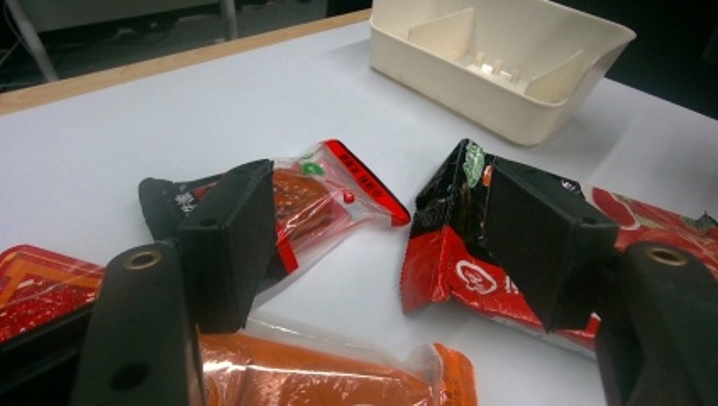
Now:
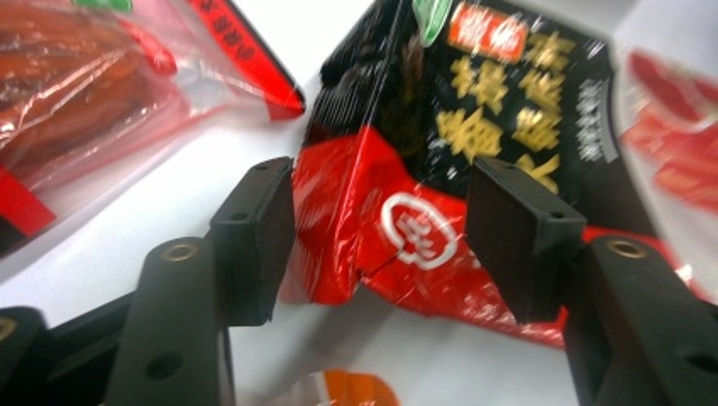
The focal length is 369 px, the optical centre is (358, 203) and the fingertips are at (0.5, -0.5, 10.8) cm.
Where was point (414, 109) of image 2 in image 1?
[467, 219]
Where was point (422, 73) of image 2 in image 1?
[470, 201]
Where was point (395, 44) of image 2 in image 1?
[456, 187]
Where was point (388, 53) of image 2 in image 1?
[453, 191]
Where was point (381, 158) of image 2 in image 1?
[455, 240]
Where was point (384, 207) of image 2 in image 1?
[457, 265]
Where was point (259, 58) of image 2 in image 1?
[385, 195]
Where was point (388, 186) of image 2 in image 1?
[458, 256]
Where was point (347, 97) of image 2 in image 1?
[433, 213]
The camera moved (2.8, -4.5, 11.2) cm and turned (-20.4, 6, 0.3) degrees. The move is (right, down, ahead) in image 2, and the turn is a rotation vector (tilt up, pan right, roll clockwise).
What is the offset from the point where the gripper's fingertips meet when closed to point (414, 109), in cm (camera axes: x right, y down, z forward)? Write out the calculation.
Match in image 1: (467, 219)
Lens distortion: small
Corrected for the turn = (467, 219) rotated by (20.4, -6, -0.3) degrees = (430, 84)
Shift in y = 84 - 109 = -25 px
Pixels from centre = 84 - 203 = -119 px
Depth = (focal length × move down - pixels from centre × move ahead) / shift = (369 × (-4.5) - (-119) × 11.2) / (-25) = (-1660.5 - (-1332.8)) / (-25) = -327.7 / (-25) = 13.1 cm
Right of the camera = (x - centre x) × depth / focal length = (414 - 358) × 13.1 / 369 = 2.0 cm
Down from the camera = (y - centre y) × depth / focal length = (109 - 203) × 13.1 / 369 = -3.3 cm
From the fingertips = (right, down, depth) - fingertips = (2.0, -3.3, 13.1) - (0.5, -0.5, 10.8) = (1.5, -2.8, 2.3) cm
Would the fingertips close on that exact spot? no
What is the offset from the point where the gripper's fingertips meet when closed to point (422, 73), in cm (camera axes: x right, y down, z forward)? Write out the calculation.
Match in image 1: (470, 201)
Lens distortion: small
Corrected for the turn = (470, 201) rotated by (20.4, -6, -0.3) degrees = (434, 65)
Shift in x = 434 - 422 = 12 px
Pixels from centre = 434 - 358 = 76 px
Depth = (focal length × move right - pixels from centre × move ahead) / shift = (369 × 2.8 - 76 × 11.2) / 12 = (1033.2 - 851.2) / 12 = 182 / 12 = 15.2 cm
Right of the camera = (x - centre x) × depth / focal length = (422 - 358) × 15.2 / 369 = 2.6 cm
Down from the camera = (y - centre y) × depth / focal length = (73 - 203) × 15.2 / 369 = -5.4 cm
From the fingertips = (right, down, depth) - fingertips = (2.6, -5.4, 15.2) - (0.5, -0.5, 10.8) = (2.1, -4.9, 4.4) cm
Would the fingertips close on that exact spot? no
